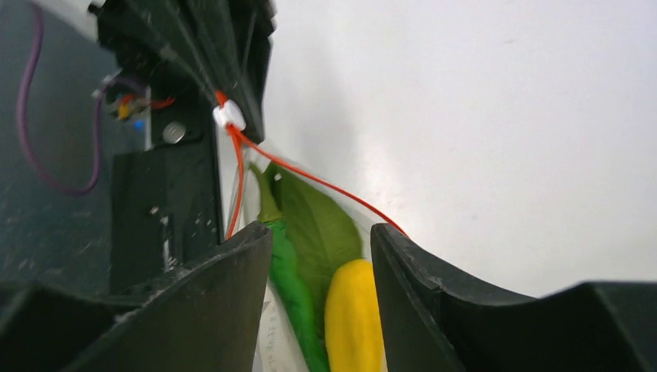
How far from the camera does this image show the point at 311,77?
47.0 cm

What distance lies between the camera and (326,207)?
14.94 inches

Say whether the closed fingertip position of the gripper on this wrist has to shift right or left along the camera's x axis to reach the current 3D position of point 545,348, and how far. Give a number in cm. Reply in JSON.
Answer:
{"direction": "right", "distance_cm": 2.7}

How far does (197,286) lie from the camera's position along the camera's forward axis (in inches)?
2.93

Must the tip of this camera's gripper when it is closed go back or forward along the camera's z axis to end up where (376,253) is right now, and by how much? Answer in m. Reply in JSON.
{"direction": "back", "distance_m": 0.020}

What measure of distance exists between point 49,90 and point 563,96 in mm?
723

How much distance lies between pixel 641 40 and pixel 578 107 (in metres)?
0.146

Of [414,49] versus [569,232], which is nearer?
[569,232]

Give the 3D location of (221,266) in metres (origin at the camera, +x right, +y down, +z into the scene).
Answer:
(-0.028, 0.022, 0.088)

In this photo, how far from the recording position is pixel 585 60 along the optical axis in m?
0.454

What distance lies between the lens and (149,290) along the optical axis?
6.9cm

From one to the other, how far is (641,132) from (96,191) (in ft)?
2.301

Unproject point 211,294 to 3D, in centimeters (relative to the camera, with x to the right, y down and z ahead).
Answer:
(-2.5, 2.4, 7.2)

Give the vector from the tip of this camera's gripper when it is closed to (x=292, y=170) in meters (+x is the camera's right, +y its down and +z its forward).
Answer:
(-0.039, -0.035, 0.270)

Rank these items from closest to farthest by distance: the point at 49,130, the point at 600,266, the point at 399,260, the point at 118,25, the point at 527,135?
the point at 399,260, the point at 118,25, the point at 600,266, the point at 527,135, the point at 49,130

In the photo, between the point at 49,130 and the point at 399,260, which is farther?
the point at 49,130

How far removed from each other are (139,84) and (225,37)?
38.6cm

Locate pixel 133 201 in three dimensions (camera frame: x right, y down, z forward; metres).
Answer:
(-0.245, 0.022, 0.424)

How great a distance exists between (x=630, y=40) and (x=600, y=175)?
0.706 feet

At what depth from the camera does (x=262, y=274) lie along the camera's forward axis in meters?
0.124

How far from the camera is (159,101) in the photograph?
46.0cm

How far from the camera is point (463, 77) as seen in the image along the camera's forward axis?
0.457 meters

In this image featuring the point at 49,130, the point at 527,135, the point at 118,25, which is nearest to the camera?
the point at 118,25

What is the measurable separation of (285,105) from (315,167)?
0.332 feet

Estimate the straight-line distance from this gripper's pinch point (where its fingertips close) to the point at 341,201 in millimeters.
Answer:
263

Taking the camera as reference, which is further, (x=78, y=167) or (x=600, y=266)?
(x=78, y=167)

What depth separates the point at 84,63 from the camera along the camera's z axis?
49.6 cm
